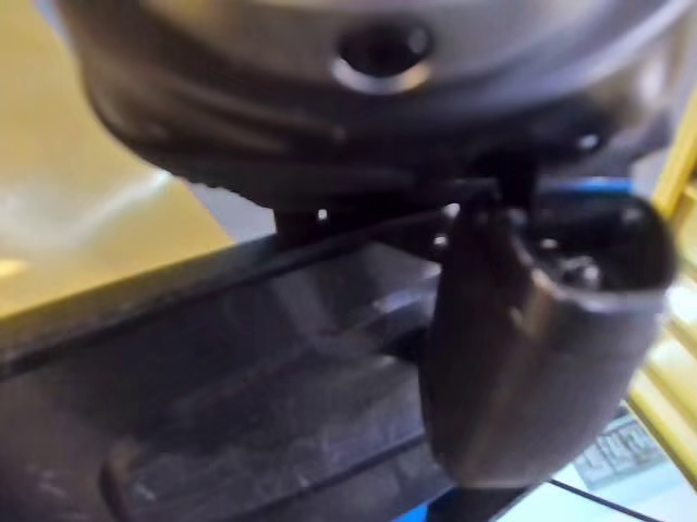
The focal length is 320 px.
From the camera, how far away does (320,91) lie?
0.047 metres

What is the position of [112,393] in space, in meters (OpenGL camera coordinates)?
(-0.058, -0.026, -0.075)

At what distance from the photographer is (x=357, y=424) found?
0.098 meters

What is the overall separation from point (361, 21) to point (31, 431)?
0.336 ft

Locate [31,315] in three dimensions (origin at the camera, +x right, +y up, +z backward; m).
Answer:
(-0.076, -0.008, -0.074)

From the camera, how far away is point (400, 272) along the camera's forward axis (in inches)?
3.53

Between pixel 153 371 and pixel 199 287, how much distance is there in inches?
0.91

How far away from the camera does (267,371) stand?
0.087 m

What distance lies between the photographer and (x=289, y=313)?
0.084 metres

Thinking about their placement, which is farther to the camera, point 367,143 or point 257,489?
point 257,489

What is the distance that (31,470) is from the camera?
0.233 ft

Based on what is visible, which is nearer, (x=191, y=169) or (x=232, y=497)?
(x=191, y=169)

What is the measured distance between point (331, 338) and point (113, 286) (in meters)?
0.055

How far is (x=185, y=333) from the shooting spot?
0.078 m

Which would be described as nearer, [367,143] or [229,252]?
[367,143]

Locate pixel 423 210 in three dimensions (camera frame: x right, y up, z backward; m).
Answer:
(0.015, 0.017, -0.078)

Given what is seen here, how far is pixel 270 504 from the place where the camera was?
93mm

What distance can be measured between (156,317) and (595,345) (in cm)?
8.6

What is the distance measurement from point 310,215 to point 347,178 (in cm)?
2.4

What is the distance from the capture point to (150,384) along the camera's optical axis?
77mm

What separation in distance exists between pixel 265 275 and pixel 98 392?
45 mm
